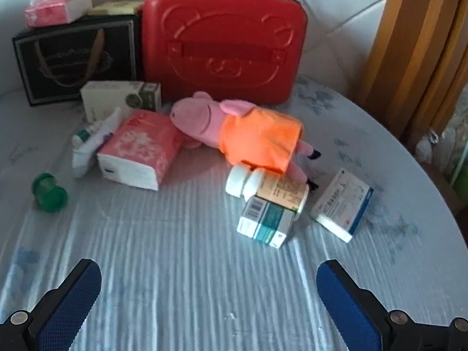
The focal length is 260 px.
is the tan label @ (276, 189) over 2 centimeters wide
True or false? true
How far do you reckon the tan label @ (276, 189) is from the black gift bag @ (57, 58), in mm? around 477 millimeters
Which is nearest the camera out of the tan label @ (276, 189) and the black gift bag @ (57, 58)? the tan label
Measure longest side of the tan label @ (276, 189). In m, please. around 0.056 meters
